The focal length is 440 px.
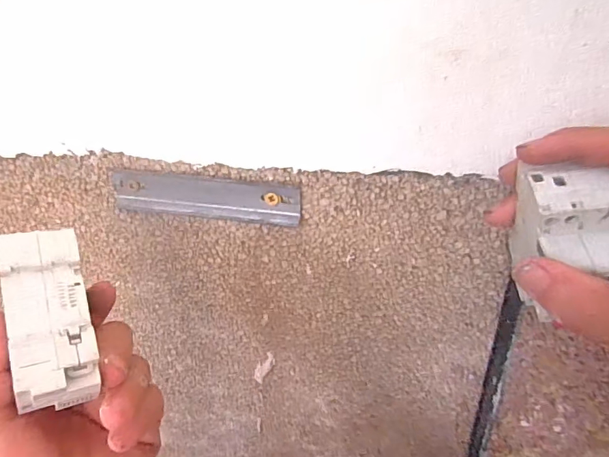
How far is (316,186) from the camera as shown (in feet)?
0.99

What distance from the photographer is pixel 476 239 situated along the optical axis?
0.30m

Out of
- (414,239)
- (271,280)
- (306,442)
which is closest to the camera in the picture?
(414,239)

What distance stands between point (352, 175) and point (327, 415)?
24.0cm

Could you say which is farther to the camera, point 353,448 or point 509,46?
point 353,448

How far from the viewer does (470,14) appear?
0.24 meters

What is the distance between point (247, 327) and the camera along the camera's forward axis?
0.38m

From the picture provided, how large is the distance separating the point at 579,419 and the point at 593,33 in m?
0.29

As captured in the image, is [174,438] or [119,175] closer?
[119,175]

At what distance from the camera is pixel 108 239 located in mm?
360

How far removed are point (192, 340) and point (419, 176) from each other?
0.25m

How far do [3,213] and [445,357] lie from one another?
38.7 cm

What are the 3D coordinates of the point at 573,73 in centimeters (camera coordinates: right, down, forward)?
(14.2, -8.2, 24.0)

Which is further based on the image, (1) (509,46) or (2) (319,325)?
(2) (319,325)

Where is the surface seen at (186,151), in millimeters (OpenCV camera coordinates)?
(-83, -54, 305)

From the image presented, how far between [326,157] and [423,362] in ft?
0.62

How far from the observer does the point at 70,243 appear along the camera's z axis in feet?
0.74

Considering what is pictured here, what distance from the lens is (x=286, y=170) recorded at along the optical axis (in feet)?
0.98

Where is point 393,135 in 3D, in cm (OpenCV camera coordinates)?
(5.4, -5.7, 27.3)

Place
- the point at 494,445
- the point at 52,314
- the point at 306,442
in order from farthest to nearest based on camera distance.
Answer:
the point at 306,442, the point at 494,445, the point at 52,314

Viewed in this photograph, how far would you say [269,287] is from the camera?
0.35 metres

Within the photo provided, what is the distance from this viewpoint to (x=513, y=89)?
0.25 metres

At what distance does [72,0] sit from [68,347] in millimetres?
211
